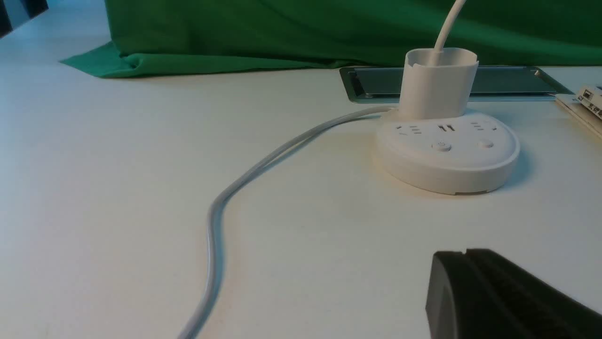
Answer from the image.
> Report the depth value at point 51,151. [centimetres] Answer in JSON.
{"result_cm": 41.5}
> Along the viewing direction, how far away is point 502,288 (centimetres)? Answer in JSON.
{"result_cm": 9.5}
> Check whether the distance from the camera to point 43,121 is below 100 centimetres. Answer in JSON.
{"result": true}
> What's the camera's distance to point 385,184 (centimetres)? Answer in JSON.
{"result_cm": 38.2}
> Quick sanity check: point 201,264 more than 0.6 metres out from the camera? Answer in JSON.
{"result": false}
